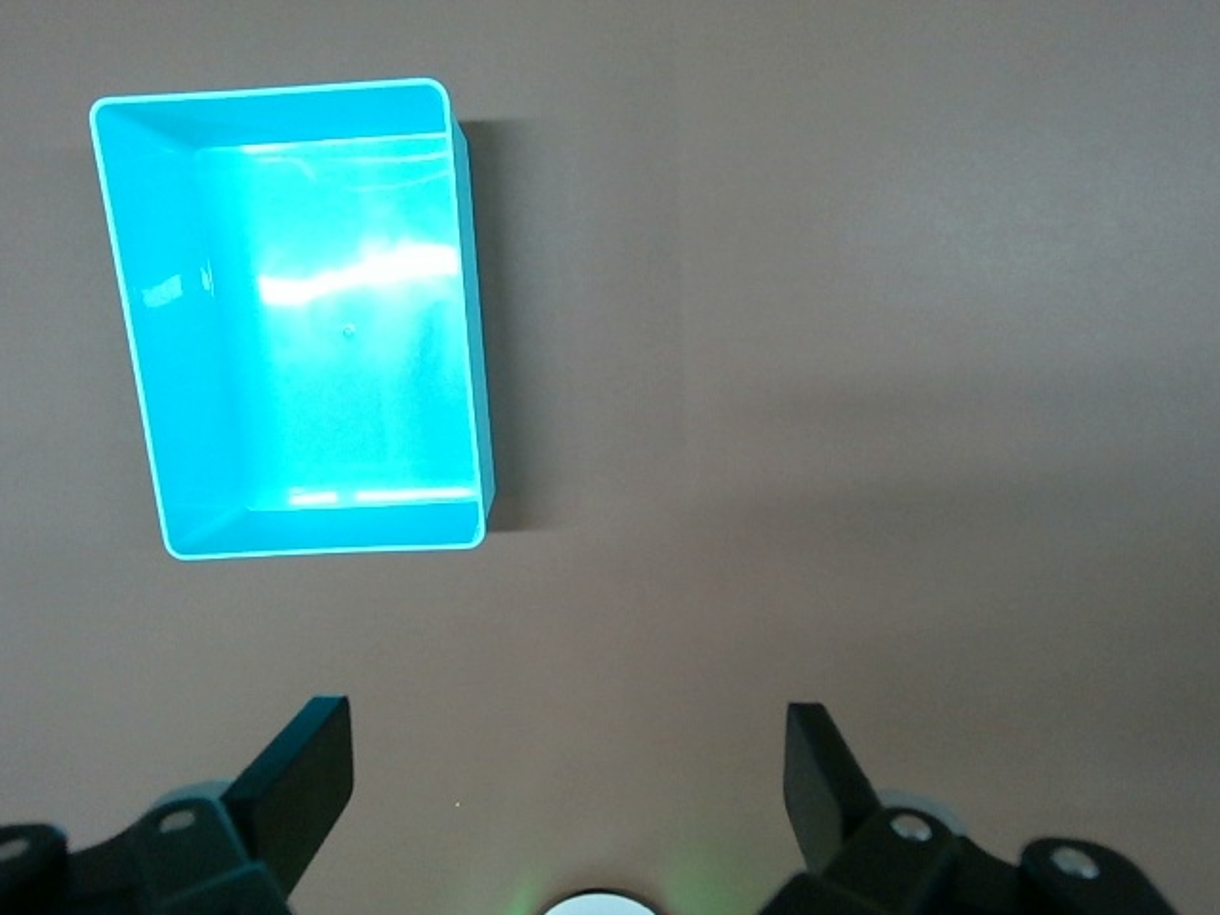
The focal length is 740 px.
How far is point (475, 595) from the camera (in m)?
0.653
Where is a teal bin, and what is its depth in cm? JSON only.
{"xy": [294, 223], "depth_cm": 59.2}
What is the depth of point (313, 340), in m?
0.611
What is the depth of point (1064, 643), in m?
0.657
